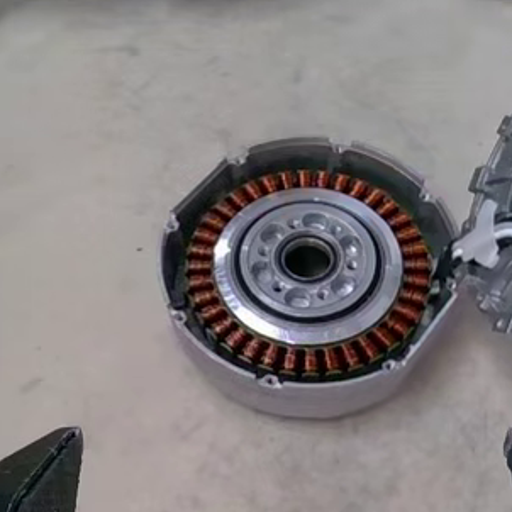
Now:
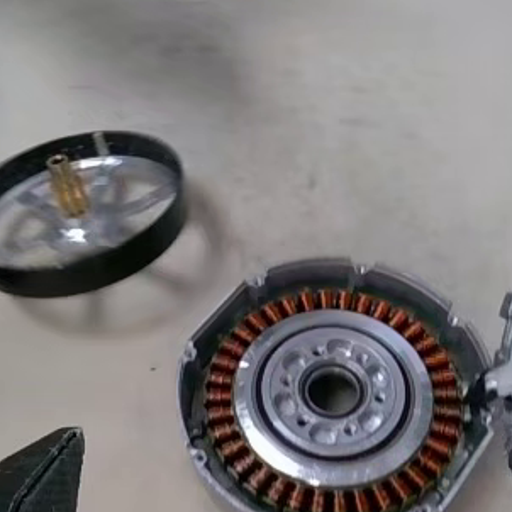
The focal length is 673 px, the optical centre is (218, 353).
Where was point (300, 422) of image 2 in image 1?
[276, 289]
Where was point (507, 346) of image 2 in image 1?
[474, 216]
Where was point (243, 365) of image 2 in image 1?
[223, 238]
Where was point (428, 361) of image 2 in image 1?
[399, 235]
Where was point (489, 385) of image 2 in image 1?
[455, 254]
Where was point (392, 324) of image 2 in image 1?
[367, 202]
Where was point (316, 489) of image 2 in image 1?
[288, 347]
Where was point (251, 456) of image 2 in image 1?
[229, 319]
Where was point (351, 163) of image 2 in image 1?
[337, 58]
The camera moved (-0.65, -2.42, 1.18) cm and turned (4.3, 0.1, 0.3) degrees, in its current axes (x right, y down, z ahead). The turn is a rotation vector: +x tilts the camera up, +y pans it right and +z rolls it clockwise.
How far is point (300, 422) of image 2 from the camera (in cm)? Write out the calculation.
Match in image 1: (276, 289)
Lens distortion: small
Corrected for the turn = (276, 289) rotated by (-4.3, -0.1, -0.3) degrees = (274, 339)
Parallax in y = 339 - 422 = -83 px
Pixels from centre = 339 - 353 = -14 px
Depth = (focal length * move down - pixels from centre * move ahead) / parallax = (673 * (-2.42) - (-14) * 1.18) / (-83) = (-1628.66 - (-16.52)) / (-83) = -1612.14 / (-83) = 19.4 cm
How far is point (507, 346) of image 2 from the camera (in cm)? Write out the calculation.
Match in image 1: (474, 216)
Lens distortion: small
Corrected for the turn = (474, 216) rotated by (-4.3, -0.1, -0.3) degrees = (469, 267)
Parallax in y = 267 - 346 = -79 px
Pixels from centre = 267 - 353 = -86 px
Depth = (focal length * move down - pixels from centre * move ahead) / parallax = (673 * (-2.42) - (-86) * 1.18) / (-79) = (-1628.66 - (-101.48)) / (-79) = -1527.18 / (-79) = 19.3 cm
